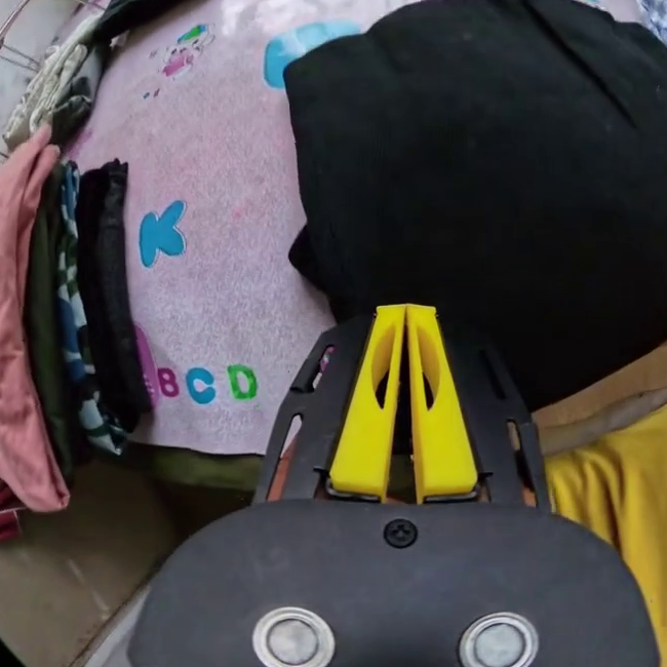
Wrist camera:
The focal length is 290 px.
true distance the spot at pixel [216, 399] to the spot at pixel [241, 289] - 13.8 cm
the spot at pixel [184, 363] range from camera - 35.2 cm
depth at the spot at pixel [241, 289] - 32.6 cm
